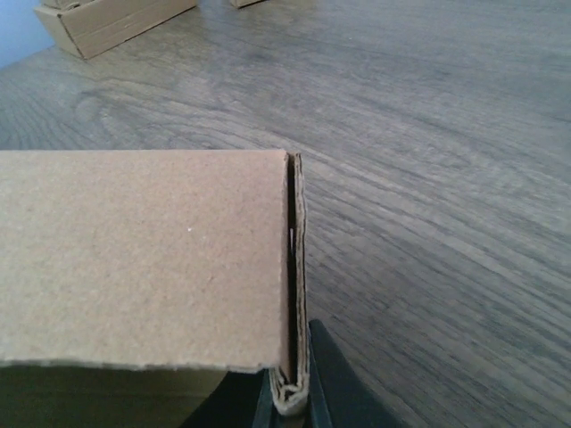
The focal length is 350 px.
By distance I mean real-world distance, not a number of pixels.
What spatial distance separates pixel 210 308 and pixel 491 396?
12.2 cm

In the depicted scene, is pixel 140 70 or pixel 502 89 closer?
pixel 502 89

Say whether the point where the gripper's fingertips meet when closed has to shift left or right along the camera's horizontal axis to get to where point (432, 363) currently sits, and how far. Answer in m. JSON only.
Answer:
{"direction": "right", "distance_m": 0.056}

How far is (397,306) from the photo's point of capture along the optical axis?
5.96 inches

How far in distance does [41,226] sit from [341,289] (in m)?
0.125

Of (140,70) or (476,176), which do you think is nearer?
(476,176)

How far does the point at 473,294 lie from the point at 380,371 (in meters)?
0.053

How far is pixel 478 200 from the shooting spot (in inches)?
7.16

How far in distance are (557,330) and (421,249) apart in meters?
0.059

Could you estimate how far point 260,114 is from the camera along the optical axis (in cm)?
27.5

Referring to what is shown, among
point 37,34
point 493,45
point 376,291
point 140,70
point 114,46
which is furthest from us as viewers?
point 37,34

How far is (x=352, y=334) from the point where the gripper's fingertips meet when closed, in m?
0.061

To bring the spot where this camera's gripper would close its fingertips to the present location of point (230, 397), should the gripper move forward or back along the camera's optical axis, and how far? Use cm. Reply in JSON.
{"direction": "back", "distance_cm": 3.8}

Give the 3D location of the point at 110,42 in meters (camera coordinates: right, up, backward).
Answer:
(-0.221, 0.219, -0.439)

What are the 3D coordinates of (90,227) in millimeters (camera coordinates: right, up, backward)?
(-36, -3, -64)

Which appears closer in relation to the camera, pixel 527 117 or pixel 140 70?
pixel 527 117

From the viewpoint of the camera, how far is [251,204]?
0.218 ft

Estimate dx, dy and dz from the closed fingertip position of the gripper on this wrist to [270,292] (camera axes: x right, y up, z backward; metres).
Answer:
(-0.004, 0.022, 0.041)

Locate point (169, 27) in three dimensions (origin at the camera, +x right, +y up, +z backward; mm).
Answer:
(-152, 249, -460)

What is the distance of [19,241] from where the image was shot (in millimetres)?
63

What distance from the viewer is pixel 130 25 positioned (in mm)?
447

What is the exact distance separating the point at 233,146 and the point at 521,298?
19.3cm

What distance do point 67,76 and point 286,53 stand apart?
26.5cm

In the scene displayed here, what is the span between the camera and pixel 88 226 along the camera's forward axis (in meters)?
0.064

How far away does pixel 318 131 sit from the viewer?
0.247 m

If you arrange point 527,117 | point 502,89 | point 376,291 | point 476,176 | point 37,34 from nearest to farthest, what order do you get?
point 376,291 < point 476,176 < point 527,117 < point 502,89 < point 37,34

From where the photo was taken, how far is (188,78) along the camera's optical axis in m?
0.343
